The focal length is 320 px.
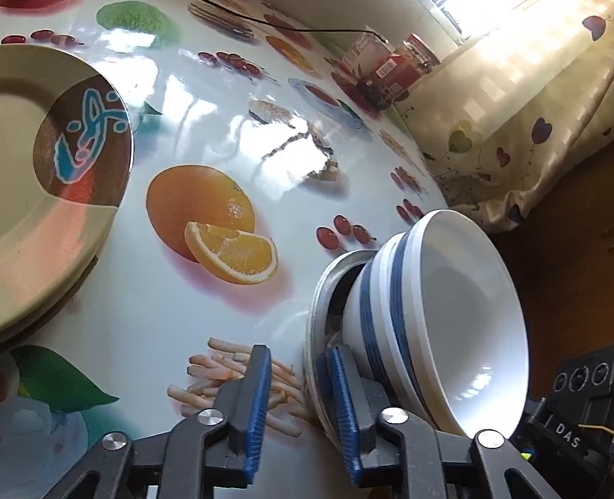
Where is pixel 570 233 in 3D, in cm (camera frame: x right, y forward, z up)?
(86.6, 78.9, 7.4)

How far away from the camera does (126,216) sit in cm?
13.3

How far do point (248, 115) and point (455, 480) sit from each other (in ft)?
0.83

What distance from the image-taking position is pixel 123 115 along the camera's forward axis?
0.11 metres

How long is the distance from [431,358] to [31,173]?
0.16 metres

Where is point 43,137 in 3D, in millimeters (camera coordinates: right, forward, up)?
(-109, 94, 50)

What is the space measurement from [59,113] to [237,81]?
17.9 cm

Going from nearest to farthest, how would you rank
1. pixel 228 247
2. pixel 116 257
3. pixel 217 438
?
pixel 217 438
pixel 116 257
pixel 228 247

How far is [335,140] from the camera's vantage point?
1.013 feet

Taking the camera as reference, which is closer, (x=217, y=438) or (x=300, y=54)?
(x=217, y=438)

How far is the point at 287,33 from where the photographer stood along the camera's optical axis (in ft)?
1.37

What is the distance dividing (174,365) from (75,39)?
0.789 feet

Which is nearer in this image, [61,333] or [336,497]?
[61,333]

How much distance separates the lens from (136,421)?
9.6 centimetres

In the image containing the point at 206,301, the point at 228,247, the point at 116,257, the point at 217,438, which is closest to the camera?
the point at 217,438

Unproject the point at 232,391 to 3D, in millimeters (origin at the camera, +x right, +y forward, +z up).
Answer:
(-22, 88, -43)

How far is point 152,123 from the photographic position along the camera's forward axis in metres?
0.17

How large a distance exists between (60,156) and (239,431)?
4.73 inches

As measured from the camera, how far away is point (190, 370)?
12.1 centimetres

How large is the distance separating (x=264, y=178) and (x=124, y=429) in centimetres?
16.8

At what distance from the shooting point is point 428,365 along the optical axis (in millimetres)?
89

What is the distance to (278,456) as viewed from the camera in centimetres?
12.4

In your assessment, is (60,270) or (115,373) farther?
(115,373)
